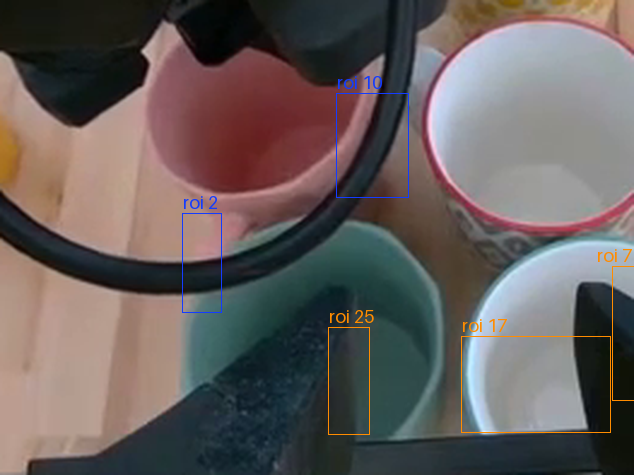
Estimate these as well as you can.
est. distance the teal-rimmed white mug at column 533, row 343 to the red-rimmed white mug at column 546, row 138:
12.5 cm
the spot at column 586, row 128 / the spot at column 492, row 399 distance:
13.4 cm
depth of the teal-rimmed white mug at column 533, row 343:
24.5 cm
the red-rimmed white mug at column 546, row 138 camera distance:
33.7 cm
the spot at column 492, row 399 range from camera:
23.7 cm
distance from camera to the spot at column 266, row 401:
7.2 cm
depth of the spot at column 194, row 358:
27.3 cm
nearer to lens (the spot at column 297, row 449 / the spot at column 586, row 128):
The spot at column 297, row 449
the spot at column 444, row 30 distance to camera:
41.5 cm
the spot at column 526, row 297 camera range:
24.5 cm
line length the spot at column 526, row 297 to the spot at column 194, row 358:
11.3 cm
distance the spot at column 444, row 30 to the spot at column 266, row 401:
37.3 cm
